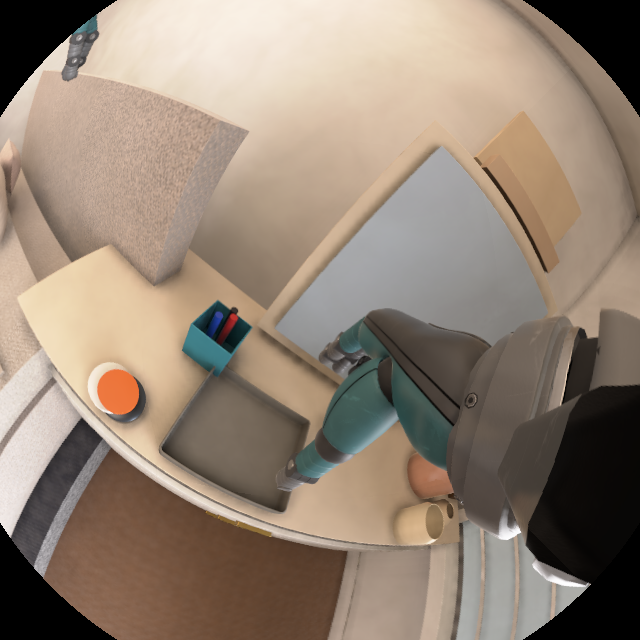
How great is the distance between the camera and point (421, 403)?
0.194ft

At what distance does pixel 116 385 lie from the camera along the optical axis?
0.25 meters

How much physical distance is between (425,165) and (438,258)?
0.587ft

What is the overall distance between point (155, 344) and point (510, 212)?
2.542 ft

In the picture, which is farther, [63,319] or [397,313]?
[63,319]

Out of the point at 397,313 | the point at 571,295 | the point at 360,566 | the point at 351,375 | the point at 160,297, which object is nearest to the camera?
the point at 351,375

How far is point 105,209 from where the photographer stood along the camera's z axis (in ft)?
1.18

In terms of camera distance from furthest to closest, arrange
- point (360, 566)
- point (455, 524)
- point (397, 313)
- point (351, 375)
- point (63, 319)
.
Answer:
point (360, 566) > point (455, 524) > point (63, 319) > point (397, 313) > point (351, 375)

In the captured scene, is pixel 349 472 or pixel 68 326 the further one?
pixel 349 472

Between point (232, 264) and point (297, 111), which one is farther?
point (232, 264)

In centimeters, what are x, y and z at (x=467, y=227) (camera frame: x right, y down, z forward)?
(27.9, -17.5, 34.5)

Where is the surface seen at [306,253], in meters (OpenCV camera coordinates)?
(-0.056, -0.275, 0.915)

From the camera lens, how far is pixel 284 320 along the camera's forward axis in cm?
53.6

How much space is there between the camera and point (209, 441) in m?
0.33

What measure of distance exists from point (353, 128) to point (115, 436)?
1.13 metres

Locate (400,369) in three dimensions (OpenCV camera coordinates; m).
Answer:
(0.028, 0.017, 0.074)

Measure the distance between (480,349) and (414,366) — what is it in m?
0.02

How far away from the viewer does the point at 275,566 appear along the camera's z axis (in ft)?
2.10

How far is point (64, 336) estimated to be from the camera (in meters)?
0.23

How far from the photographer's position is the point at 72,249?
1.502ft

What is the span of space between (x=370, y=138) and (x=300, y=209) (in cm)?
39.1

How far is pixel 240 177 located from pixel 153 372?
2.675ft

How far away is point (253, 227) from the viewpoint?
892mm
